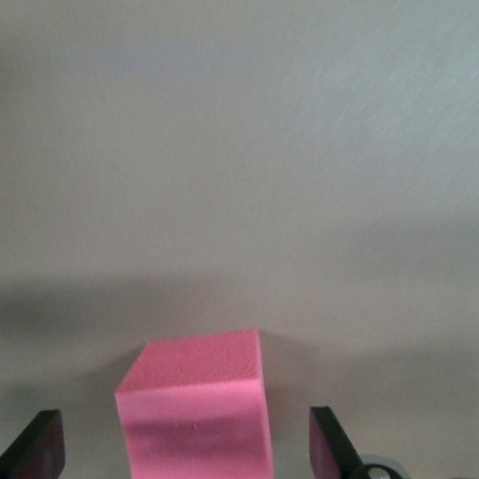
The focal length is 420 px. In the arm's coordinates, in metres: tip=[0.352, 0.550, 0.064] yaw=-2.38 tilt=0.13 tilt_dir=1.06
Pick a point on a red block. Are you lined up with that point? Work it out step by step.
Red block: pixel (197, 422)
Going straight down, the gripper lands at: (188, 413)
Offset right in the picture ≈ 0.005 m
Offset up in the picture ≈ -0.001 m
Picture right, in the arm's axes = (cos(yaw), sin(yaw)) = (cos(-2.38), sin(-2.38)) = (-0.724, -0.690)
Picture up, in the arm's axes = (-sin(yaw), cos(yaw)) = (0.690, -0.724)
Move = offset right · picture right + offset up · picture up = 0.005 · (-0.724, -0.690) + (-0.001) · (0.690, -0.724) = (-0.004, -0.003) m
New position = tip + move = (0.352, 0.550) + (-0.004, -0.003) = (0.348, 0.547) m
Distance to move = √((-0.004)² + (-0.003)²) = 0.005 m
Lined up (within 0.02 m)? 0.005 < 0.02, so yes
